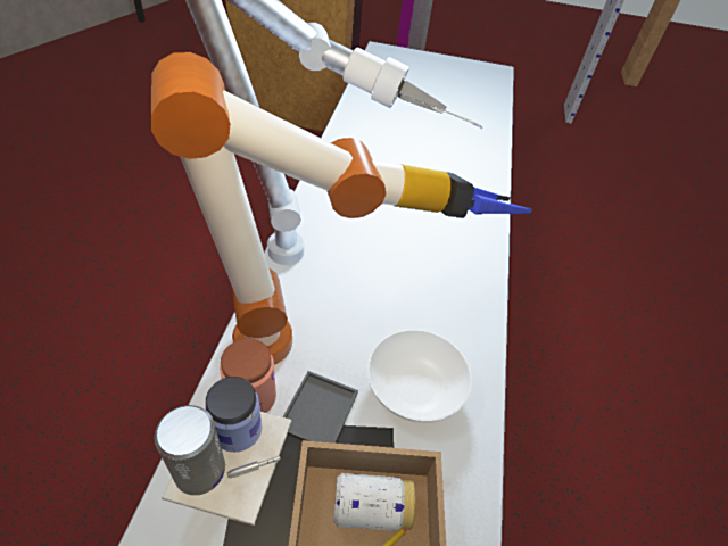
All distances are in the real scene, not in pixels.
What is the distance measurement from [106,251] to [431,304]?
58.01 inches

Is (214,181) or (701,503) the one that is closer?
(214,181)

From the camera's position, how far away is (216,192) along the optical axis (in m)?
0.618

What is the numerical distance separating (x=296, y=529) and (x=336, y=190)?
441 mm

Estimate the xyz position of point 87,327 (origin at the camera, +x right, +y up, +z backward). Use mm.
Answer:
(-937, -183, -1724)

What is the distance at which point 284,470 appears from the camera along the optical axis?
0.772 meters

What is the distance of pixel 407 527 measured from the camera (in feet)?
2.274

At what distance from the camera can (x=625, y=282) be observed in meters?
2.084

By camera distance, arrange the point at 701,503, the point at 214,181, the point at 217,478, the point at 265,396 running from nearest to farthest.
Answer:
the point at 214,181
the point at 217,478
the point at 265,396
the point at 701,503

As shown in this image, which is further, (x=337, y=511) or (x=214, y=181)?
(x=337, y=511)

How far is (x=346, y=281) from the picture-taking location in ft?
3.412

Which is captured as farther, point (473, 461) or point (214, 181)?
point (473, 461)

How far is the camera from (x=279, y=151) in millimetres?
613

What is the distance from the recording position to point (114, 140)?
96.07 inches

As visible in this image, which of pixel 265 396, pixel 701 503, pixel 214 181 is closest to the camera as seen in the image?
pixel 214 181

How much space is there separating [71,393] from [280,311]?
1125 mm

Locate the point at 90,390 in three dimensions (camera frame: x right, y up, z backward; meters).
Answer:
(-0.843, -0.363, -1.570)

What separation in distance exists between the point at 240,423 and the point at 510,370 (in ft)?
4.261

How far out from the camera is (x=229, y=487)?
0.662 metres

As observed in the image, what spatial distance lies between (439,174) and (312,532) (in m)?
0.542

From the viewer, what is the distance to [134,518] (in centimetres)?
71.1

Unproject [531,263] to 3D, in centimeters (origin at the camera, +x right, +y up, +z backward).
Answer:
(69.6, 4.0, -211.4)

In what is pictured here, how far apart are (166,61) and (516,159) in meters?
2.324
